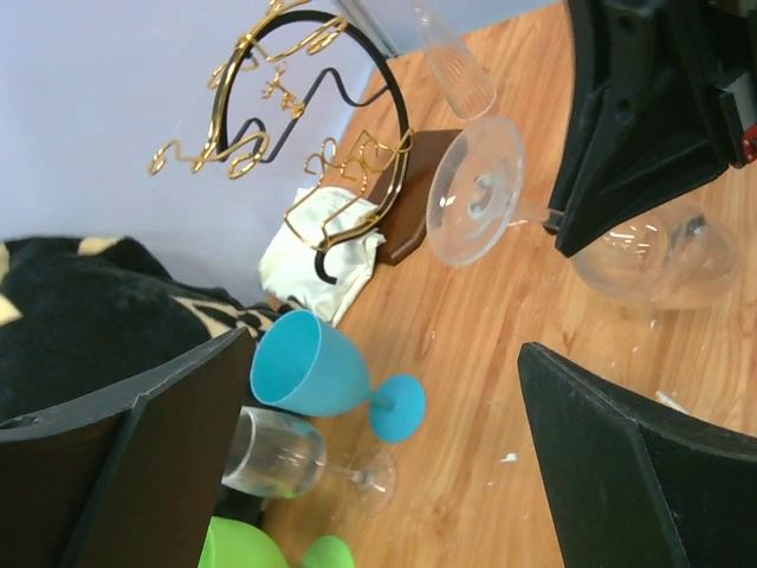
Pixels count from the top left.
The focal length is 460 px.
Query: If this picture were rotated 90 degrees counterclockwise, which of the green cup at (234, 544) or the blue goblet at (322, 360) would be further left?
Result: the blue goblet
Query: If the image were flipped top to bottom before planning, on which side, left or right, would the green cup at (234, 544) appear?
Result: left
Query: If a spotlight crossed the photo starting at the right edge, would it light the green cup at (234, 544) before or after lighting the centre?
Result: after
